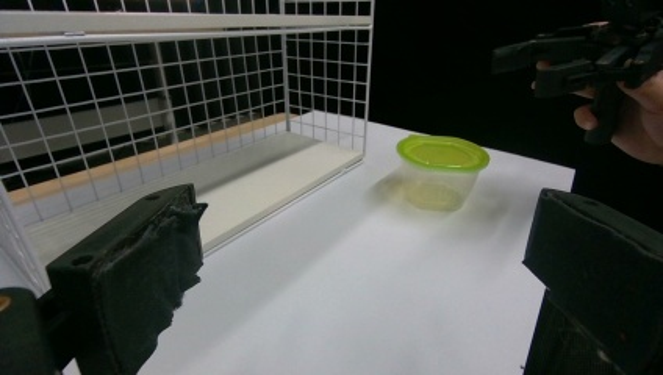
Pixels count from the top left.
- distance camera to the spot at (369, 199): 41.7 cm
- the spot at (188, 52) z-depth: 50.8 cm
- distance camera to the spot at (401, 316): 25.9 cm
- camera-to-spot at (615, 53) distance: 27.4 cm
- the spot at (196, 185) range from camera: 41.0 cm
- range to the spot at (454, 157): 38.7 cm
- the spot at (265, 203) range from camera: 37.8 cm
